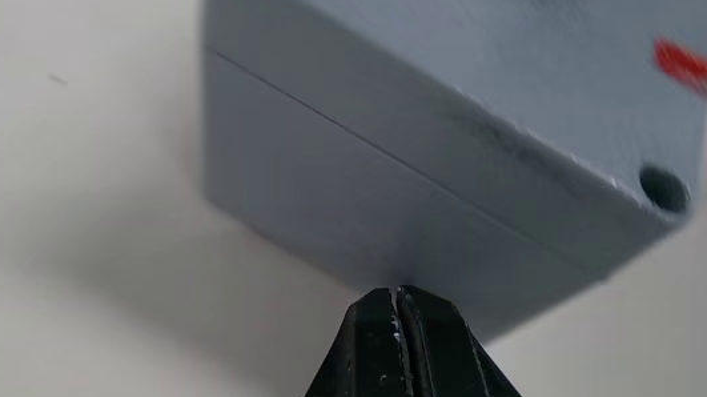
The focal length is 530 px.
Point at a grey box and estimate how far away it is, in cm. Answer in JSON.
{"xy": [453, 120], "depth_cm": 6.7}
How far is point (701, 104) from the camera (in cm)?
7.5
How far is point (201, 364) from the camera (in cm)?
10.1
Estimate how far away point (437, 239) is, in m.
0.081
